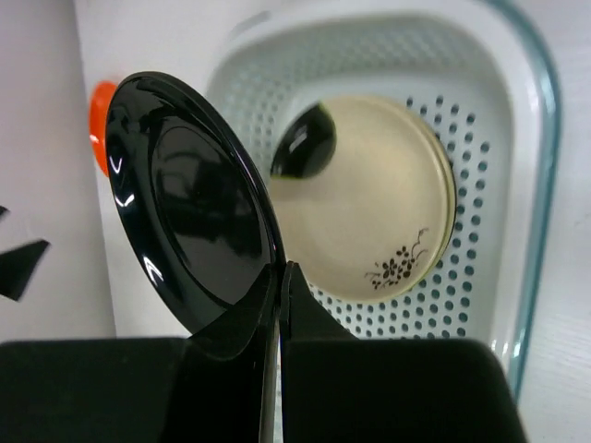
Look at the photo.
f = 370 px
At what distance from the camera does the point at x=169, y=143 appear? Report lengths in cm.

About 17.8 centimeters

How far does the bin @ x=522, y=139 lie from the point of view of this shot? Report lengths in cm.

About 14.8 centimeters

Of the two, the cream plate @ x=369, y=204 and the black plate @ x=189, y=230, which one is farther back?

The cream plate

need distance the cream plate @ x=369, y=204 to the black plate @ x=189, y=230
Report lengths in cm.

About 13.9 centimeters

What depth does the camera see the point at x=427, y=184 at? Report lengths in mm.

About 238 millimeters

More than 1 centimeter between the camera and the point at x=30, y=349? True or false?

True

